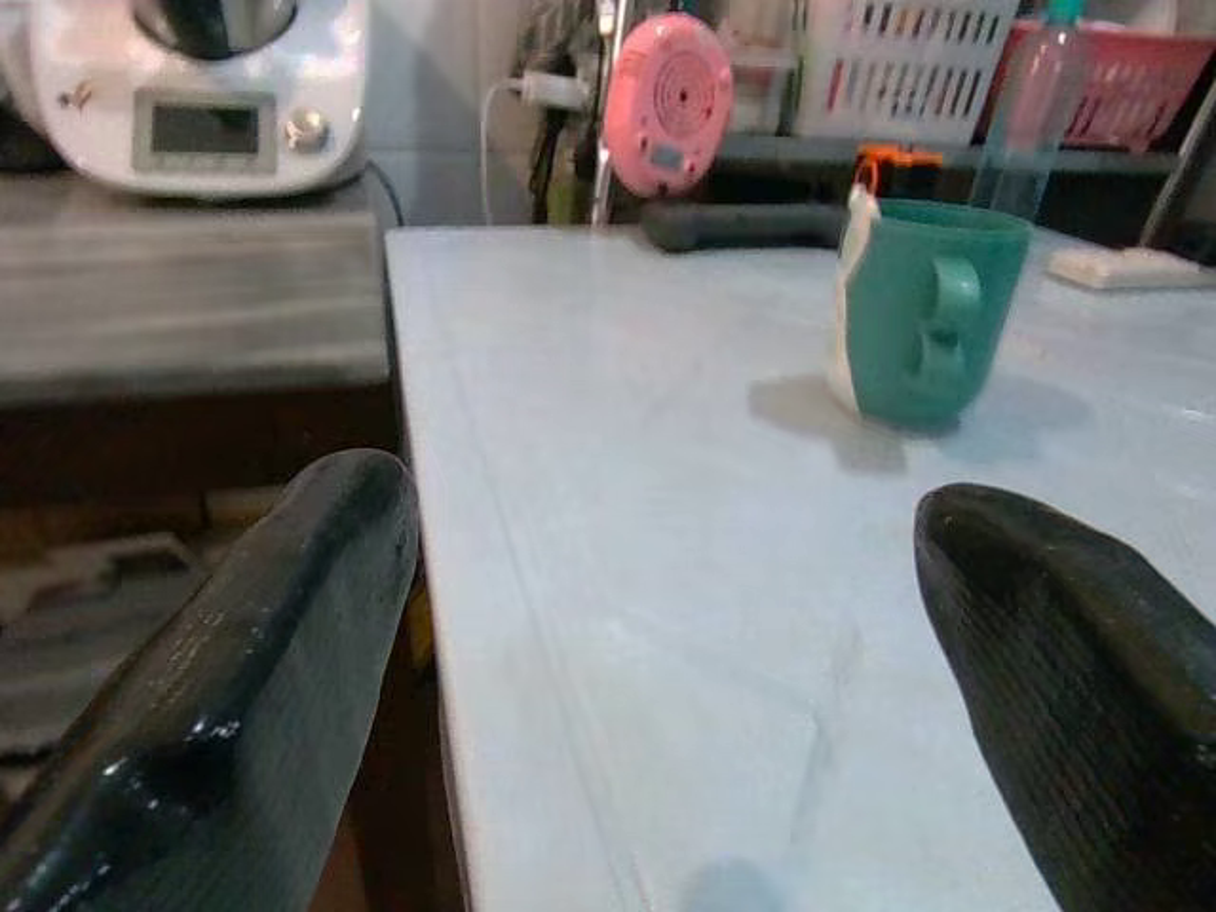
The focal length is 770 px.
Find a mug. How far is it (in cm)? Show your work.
Location: (916, 308)
Edges: (837, 297), (1003, 329)
Size in pixels = √((1003 - 837)² + (329 - 297)²) = 169 px
Actual size ≈ 7.4 cm
Distance from the camera = focal length × actual size / size in pixels = 770 × 7.4 / 169 = 33.7 cm
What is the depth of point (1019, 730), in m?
0.077
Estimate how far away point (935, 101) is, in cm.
81.0
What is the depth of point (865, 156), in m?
0.768
